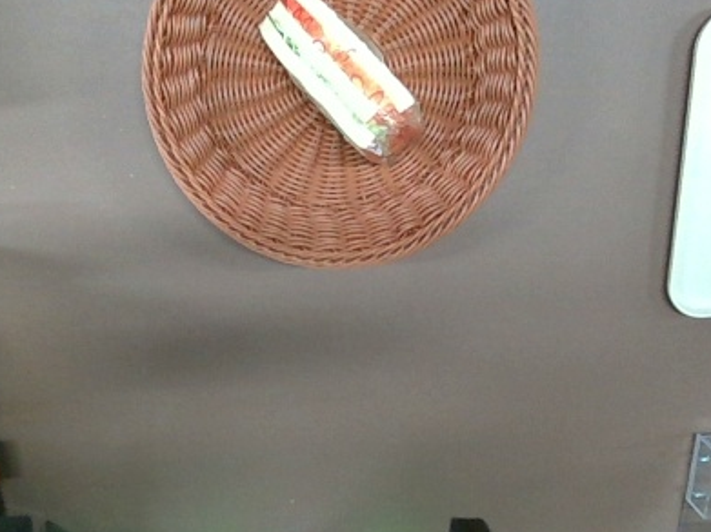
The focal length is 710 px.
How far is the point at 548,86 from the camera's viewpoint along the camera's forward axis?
1.969 ft

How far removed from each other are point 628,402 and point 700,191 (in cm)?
20.7

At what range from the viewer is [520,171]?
620 mm

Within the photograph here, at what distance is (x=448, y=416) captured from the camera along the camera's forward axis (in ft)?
2.25

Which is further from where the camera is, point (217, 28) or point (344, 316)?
point (344, 316)

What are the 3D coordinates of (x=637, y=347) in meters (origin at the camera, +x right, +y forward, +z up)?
(0.263, 0.679, -0.078)

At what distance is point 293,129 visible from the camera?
0.58 m

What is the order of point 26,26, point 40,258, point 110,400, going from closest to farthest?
point 26,26 → point 40,258 → point 110,400

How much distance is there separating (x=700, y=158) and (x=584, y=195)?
100 mm

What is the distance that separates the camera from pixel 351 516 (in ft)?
2.33

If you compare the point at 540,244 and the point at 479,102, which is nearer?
the point at 479,102

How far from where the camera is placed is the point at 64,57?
0.56 metres

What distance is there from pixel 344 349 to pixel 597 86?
1.021ft

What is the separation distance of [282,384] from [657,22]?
441 millimetres

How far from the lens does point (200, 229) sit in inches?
24.09

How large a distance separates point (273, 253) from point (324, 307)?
0.10 m

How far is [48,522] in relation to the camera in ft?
2.26

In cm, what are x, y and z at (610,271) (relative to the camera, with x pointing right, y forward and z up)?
(22.7, 65.3, -0.6)

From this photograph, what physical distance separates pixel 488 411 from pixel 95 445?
1.263 feet

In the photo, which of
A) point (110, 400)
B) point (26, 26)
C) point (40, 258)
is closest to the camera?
point (26, 26)

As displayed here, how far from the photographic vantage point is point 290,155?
58.9 centimetres

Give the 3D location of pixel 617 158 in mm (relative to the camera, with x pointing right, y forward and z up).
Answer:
(221, 623, 90)

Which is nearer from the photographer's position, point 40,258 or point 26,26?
point 26,26
